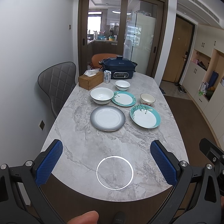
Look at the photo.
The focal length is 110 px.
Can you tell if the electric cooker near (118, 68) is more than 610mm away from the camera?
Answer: Yes.
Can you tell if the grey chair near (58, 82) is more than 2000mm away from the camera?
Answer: No.
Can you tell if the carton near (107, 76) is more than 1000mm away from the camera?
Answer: No.
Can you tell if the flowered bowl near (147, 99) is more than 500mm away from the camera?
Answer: Yes.
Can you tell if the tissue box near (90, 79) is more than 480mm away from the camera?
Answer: Yes.
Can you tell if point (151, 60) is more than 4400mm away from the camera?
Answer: No.
